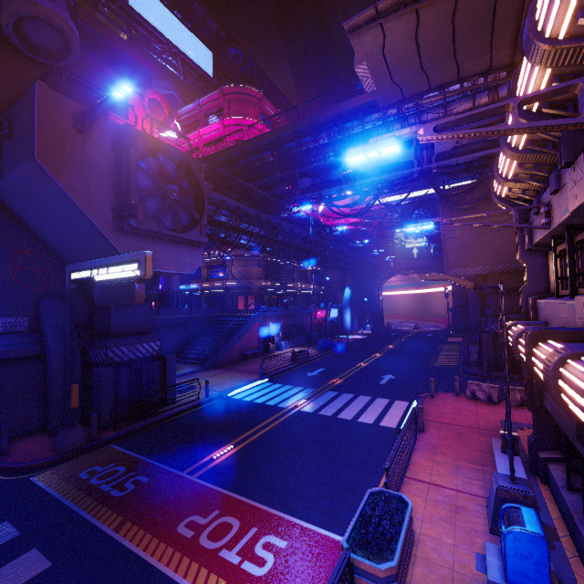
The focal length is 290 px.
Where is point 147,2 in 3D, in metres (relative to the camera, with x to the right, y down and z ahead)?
(-17.37, -34.79, 35.06)

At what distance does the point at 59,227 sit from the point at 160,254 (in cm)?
408

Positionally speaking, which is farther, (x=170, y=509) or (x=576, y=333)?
(x=170, y=509)

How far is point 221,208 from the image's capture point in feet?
61.3

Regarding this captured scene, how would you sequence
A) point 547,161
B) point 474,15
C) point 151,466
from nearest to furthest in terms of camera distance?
point 547,161, point 474,15, point 151,466

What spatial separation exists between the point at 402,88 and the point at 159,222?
35.3ft

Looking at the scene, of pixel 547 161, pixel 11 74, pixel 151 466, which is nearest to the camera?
pixel 547 161

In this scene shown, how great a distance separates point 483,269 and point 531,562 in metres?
21.4

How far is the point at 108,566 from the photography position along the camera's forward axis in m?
6.42

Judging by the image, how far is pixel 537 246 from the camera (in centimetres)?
873

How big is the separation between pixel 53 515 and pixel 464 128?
26.0 m

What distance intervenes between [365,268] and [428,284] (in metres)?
30.7

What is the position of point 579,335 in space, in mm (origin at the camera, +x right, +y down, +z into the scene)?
(4695, 707, 4762)

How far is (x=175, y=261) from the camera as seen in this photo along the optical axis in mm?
14508

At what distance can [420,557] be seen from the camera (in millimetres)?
6195

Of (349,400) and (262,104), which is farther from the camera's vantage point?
(262,104)

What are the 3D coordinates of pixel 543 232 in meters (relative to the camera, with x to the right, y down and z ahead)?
(6.52, -1.55, 7.58)

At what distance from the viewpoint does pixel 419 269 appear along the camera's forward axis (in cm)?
5431

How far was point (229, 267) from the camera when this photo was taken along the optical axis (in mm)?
41844

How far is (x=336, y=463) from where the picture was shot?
10305 mm

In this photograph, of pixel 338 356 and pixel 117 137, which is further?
pixel 338 356

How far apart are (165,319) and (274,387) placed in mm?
15178

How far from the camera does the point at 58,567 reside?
6.43 m
